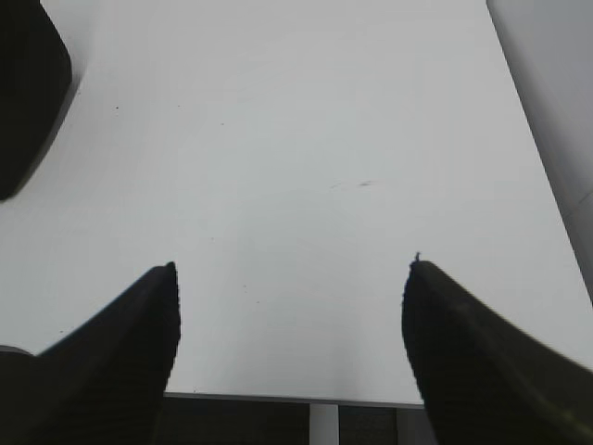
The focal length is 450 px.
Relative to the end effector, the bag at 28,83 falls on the left.
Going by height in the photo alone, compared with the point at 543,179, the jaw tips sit lower.
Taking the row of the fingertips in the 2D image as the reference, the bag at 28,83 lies above it.
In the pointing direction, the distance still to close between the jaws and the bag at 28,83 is 275mm.
